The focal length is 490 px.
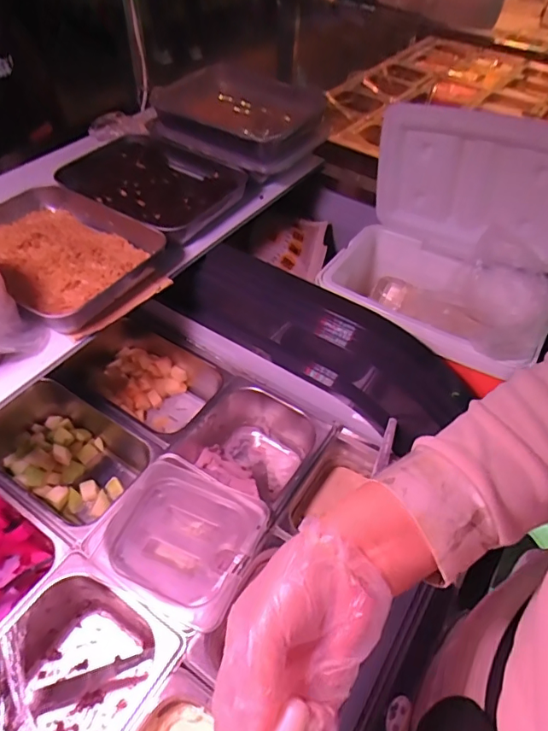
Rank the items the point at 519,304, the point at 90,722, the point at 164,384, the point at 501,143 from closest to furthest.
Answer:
the point at 90,722, the point at 501,143, the point at 519,304, the point at 164,384

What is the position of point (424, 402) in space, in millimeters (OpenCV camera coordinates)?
(199, 49, 643)

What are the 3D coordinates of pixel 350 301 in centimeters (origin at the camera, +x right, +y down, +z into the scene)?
(10.3, -8.6, 65.6)

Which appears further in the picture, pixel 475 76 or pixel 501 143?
pixel 475 76

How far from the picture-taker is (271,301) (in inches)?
26.42

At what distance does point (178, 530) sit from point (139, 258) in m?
0.354

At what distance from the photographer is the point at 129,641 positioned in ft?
2.005

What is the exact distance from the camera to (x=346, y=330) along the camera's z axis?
0.632 metres

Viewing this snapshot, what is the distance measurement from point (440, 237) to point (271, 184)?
0.292m

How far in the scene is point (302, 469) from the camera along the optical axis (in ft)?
2.163

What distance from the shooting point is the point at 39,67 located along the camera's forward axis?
105.1 cm

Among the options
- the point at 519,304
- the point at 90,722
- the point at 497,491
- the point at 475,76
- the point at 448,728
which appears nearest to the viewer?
the point at 497,491

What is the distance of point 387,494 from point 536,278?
55.0 cm

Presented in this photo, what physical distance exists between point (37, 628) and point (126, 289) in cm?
43.2

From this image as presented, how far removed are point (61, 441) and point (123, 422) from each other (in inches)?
4.71

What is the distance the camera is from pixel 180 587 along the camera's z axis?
1.811ft

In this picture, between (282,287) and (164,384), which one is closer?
(282,287)

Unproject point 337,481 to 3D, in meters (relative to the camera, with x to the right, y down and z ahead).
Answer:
(0.092, 0.168, 0.707)

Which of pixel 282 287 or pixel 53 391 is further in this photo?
pixel 53 391

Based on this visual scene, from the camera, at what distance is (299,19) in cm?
96.2

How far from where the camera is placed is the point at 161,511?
61.3cm

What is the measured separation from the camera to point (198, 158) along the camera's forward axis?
755mm

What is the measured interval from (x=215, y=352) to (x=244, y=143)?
31.6cm
